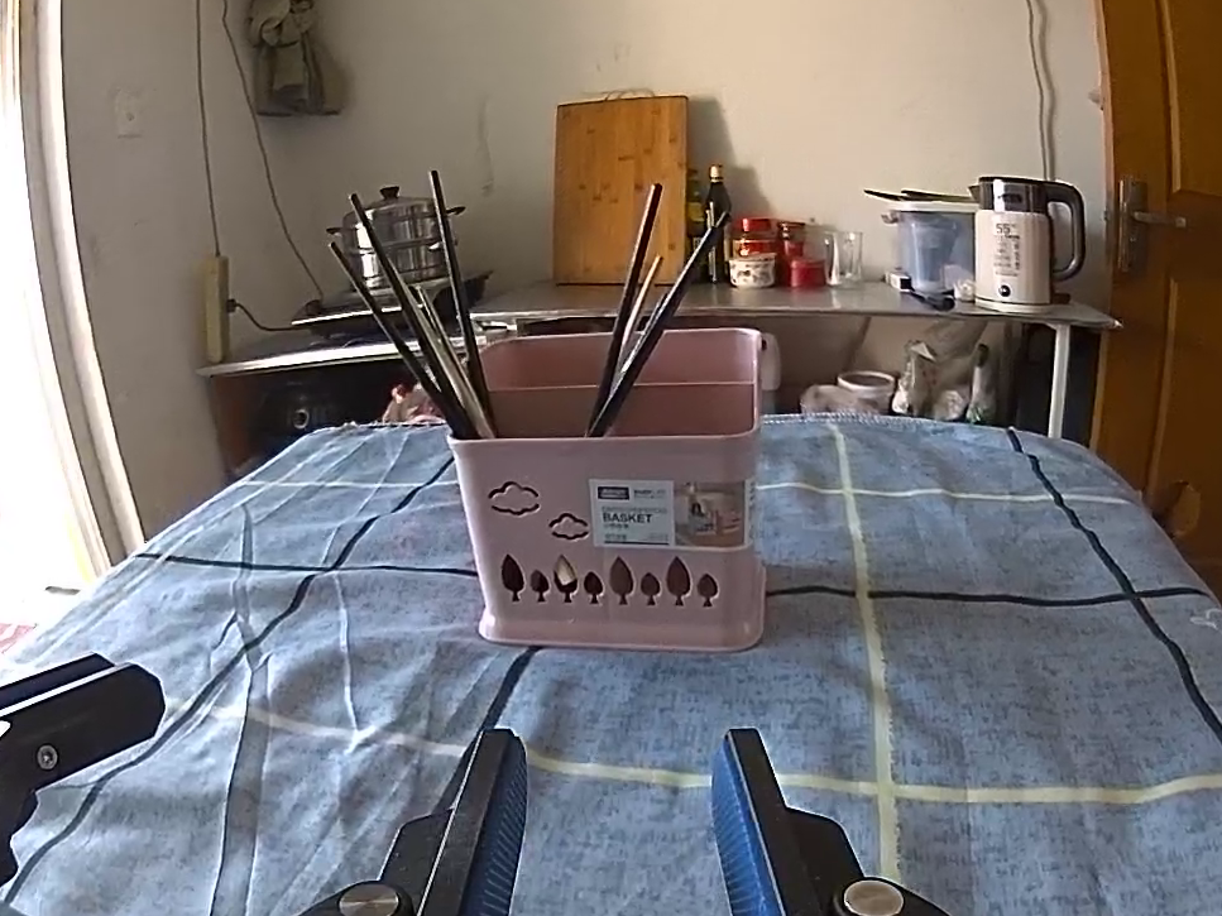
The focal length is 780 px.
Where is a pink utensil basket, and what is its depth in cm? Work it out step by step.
Pixel: (614, 540)
Opposite edges: (461, 494), (754, 489)
Apparent size = sqrt((754 - 461)^2 + (494 - 489)^2) = 293 px
Real size ≈ 14.1 cm
Distance from the camera = focal length * real size / apparent size = 780 * 14.1 / 293 = 37.5 cm
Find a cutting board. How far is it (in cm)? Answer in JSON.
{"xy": [614, 147], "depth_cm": 157.6}
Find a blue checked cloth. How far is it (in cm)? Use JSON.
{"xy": [993, 671], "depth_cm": 33.0}
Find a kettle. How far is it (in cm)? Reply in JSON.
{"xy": [1021, 267], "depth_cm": 112.8}
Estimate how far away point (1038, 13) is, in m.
1.23
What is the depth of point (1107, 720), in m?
0.29
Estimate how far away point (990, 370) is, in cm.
151.1
